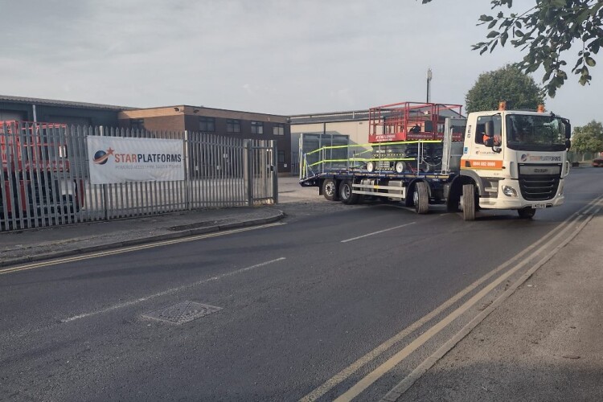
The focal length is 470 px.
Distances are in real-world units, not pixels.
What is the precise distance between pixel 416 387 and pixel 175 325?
9.04ft

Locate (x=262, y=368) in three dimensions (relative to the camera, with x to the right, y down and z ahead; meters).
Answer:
(-0.34, 1.47, 4.07)

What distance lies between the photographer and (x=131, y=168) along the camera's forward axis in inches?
524

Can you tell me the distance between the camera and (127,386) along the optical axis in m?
3.79

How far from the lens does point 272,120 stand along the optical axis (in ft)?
155

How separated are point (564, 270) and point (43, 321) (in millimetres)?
7476

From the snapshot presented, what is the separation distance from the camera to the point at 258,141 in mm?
17344

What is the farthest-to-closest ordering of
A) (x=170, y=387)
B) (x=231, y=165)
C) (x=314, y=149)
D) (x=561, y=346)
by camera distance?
1. (x=314, y=149)
2. (x=231, y=165)
3. (x=561, y=346)
4. (x=170, y=387)

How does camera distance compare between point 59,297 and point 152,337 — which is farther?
point 59,297

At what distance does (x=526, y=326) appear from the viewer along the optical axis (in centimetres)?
499

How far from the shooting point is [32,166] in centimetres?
1138

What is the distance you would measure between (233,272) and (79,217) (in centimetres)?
678

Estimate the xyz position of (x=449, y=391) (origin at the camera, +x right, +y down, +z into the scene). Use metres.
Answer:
(1.15, 1.48, 3.62)

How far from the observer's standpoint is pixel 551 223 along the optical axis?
12930 millimetres

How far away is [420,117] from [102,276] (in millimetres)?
12966

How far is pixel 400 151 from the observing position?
1642 centimetres

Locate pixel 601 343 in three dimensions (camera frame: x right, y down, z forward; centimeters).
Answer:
(291, 138, 451)

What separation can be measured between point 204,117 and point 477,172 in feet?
105

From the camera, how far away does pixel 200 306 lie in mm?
5824

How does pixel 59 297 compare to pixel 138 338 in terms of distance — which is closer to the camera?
pixel 138 338

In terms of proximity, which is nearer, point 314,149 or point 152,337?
point 152,337

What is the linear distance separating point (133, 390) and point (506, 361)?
3196mm

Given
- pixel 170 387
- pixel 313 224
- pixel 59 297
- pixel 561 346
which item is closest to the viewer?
pixel 170 387
